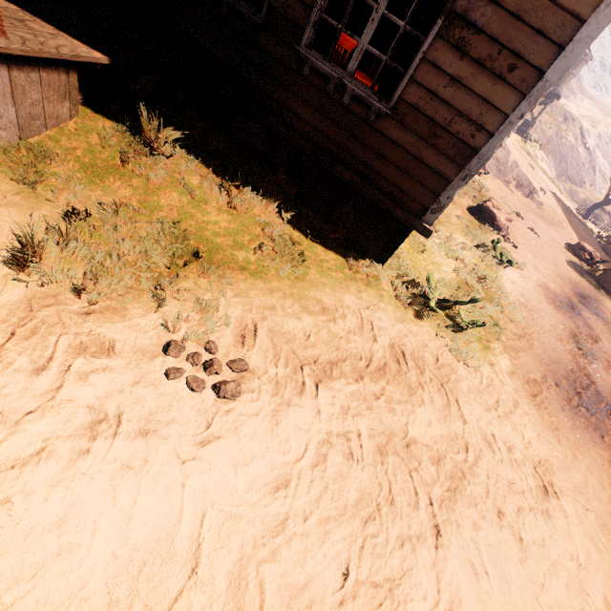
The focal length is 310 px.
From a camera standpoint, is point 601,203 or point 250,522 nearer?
point 250,522

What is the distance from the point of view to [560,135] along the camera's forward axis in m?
37.9

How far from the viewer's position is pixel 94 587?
158 cm

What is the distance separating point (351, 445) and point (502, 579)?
1.66 m

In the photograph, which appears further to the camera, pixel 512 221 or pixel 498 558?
pixel 512 221

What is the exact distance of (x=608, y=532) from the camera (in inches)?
139

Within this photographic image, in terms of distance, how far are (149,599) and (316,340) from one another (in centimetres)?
233

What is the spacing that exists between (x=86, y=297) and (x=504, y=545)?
4.33m

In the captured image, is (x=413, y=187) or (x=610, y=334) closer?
(x=413, y=187)

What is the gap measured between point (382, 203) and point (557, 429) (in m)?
4.12

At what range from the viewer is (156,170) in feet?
12.0

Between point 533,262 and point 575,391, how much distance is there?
6.08 m

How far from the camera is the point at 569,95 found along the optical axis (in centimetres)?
5688

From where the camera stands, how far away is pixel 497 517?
2.96 metres

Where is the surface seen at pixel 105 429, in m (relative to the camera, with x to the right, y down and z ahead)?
(-1.33, 0.83, 2.04)

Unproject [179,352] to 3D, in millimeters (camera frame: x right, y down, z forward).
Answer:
(-1066, 398, 2574)

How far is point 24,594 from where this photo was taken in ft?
4.80

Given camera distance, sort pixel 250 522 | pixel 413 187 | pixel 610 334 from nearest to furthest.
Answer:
pixel 250 522 < pixel 413 187 < pixel 610 334

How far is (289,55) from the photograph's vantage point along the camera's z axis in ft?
13.2

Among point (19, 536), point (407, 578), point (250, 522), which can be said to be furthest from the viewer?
point (407, 578)

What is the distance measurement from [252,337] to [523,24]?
13.6ft

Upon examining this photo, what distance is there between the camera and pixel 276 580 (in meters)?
1.92

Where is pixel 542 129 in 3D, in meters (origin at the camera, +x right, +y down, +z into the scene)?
(27.74, -20.59, 35.72)
